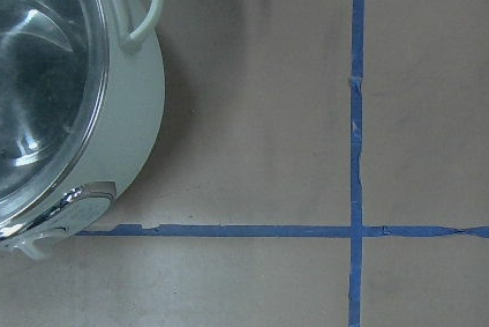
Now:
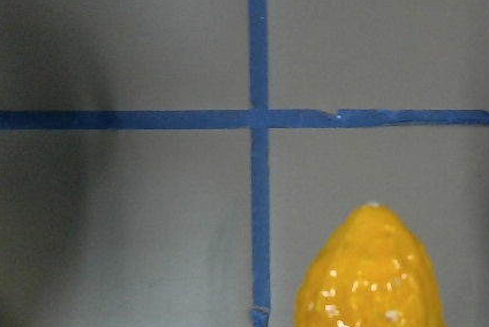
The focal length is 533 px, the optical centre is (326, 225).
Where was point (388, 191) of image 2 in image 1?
[438, 0]
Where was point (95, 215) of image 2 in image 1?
[252, 15]
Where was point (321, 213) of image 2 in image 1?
[396, 14]
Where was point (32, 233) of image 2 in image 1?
[210, 27]
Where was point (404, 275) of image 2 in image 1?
moved
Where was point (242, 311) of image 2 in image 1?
[345, 79]
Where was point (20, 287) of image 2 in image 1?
[200, 63]
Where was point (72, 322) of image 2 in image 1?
[233, 87]
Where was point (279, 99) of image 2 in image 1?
out of view
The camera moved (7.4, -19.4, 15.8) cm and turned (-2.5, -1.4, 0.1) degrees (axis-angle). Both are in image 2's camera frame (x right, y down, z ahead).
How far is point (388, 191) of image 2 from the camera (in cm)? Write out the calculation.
Same point in image 1: (438, 0)
Lens distortion: small
With the camera's turn undone = (438, 0) rotated by (2.5, 1.4, -0.1) degrees = (454, -29)
Disparity in y = -29 - 191 = -220 px
Pixels from centre = -29 - 225 = -254 px
Depth = (focal length × move down - pixels from centre × move ahead) / disparity = (533 × (-19.4) - (-254) × 15.8) / (-220) = (-10340.2 - (-4013.2)) / (-220) = -6327 / (-220) = 28.8 cm
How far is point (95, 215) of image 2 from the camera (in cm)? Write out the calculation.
Same point in image 1: (252, 15)
Lens distortion: small
With the camera's turn undone = (252, 15) rotated by (2.5, 1.4, -0.1) degrees = (264, -12)
Disparity in y = -12 - 215 = -227 px
Pixels from centre = -12 - 225 = -237 px
Depth = (focal length × move down - pixels from centre × move ahead) / disparity = (533 × (-19.4) - (-237) × 15.8) / (-227) = (-10340.2 - (-3744.6)) / (-227) = -6595.6 / (-227) = 29.1 cm
